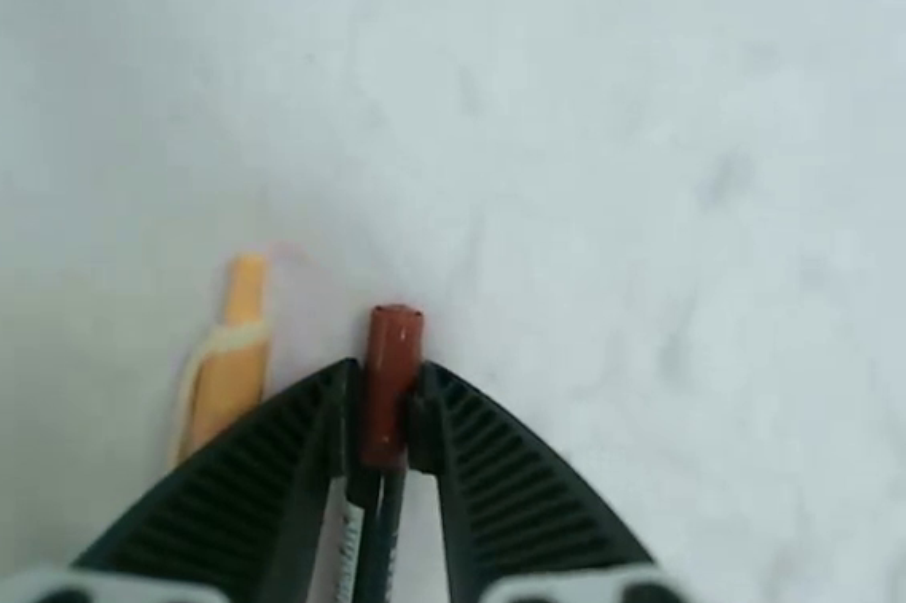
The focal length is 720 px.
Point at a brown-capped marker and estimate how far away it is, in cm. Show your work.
Pixel: (394, 361)
Opposite edges: (381, 470), (399, 304)
Size in pixels = √((399 − 381)² + (470 − 304)²) = 167 px
Actual size ≈ 3.1 cm
Distance = focal length × actual size ÷ size in pixels = 720 × 3.1 ÷ 167 = 13.4 cm
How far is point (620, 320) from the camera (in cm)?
14.1
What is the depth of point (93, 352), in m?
0.145
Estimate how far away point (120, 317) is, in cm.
14.4
